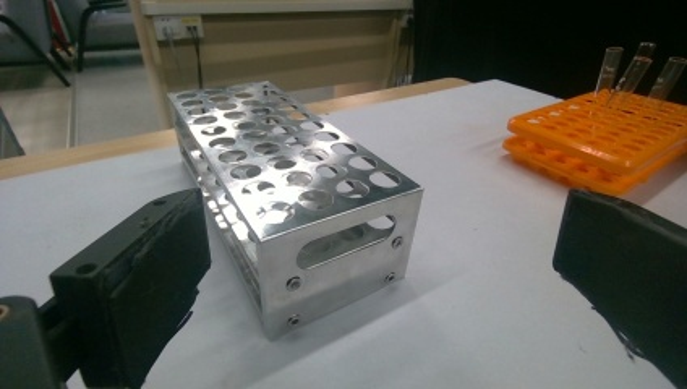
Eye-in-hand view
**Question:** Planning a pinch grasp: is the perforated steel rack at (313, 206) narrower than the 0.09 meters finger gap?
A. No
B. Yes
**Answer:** A

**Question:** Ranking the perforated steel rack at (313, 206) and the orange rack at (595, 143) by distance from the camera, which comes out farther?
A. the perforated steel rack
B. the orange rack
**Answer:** B

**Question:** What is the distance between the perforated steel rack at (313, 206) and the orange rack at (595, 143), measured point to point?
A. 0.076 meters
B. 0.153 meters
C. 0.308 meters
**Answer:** C

